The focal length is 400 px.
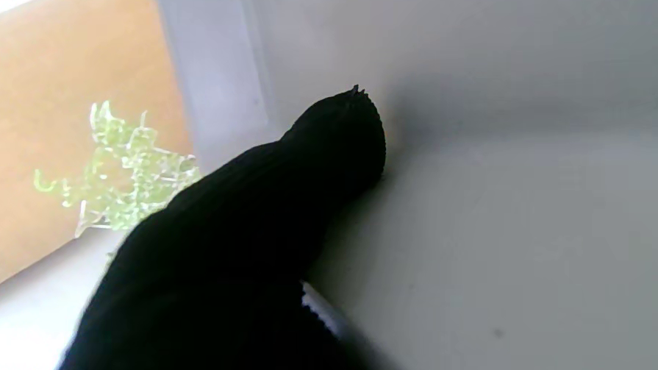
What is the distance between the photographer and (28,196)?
309mm

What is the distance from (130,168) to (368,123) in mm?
301

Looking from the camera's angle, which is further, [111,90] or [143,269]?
[111,90]

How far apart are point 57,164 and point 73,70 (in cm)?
7.1

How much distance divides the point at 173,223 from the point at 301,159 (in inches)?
1.07

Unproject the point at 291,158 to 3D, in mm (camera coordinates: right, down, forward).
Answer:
(-7, -5, 80)

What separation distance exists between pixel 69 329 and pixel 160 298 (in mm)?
368

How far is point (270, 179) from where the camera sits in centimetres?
7.5

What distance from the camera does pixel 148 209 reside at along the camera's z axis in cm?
35.9

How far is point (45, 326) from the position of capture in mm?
344

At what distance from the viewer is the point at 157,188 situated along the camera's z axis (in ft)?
1.183

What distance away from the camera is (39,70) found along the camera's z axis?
300mm

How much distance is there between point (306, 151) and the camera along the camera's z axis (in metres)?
0.084

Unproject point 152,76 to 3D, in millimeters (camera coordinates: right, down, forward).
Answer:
(-146, -91, 346)

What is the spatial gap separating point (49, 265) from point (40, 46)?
0.165 metres

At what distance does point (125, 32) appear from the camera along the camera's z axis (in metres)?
0.329

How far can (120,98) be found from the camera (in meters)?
0.333

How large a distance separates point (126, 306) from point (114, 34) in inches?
12.98

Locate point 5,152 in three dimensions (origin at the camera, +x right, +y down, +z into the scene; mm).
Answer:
(-225, -23, 296)

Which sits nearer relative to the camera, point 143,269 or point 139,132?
point 143,269
